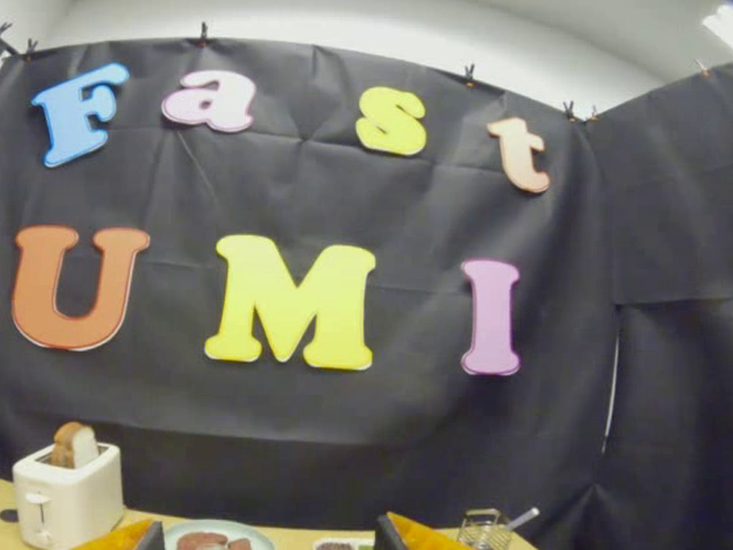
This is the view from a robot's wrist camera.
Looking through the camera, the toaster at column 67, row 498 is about 39.3 cm away.
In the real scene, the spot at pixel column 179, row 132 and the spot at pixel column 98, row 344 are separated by 59.0 cm, point to point.
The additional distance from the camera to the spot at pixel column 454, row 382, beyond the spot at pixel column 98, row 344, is 18.1 cm.
